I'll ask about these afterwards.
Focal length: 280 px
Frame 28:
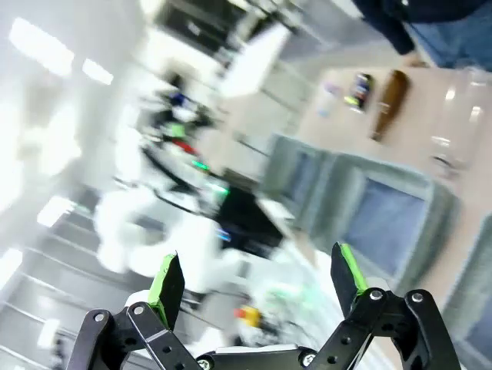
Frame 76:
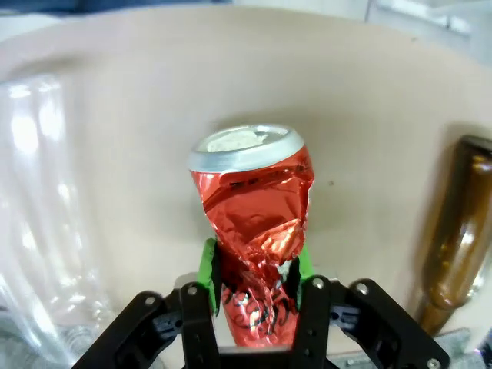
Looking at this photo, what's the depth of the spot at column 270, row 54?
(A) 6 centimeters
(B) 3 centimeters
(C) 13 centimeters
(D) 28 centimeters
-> C
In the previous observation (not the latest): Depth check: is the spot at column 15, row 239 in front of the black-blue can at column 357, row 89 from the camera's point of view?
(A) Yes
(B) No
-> B
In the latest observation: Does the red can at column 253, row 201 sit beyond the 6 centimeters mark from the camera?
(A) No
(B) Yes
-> B
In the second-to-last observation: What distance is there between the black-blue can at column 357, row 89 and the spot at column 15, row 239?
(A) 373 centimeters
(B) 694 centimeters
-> A
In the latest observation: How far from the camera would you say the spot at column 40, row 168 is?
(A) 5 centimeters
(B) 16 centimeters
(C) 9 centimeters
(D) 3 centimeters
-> B
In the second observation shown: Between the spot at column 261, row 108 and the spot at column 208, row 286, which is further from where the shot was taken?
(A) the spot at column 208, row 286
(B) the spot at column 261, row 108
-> B
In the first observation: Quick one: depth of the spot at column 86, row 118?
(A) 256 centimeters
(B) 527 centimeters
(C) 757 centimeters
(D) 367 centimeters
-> D
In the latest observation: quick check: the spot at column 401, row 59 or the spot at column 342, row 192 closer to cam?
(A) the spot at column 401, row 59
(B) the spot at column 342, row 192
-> A
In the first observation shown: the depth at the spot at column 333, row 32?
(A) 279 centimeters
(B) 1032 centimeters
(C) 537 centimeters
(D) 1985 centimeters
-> A
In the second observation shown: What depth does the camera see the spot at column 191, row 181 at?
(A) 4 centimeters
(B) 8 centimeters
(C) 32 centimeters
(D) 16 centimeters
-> D
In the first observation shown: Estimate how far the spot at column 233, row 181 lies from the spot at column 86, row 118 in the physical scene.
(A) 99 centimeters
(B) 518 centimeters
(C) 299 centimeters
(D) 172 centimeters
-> C
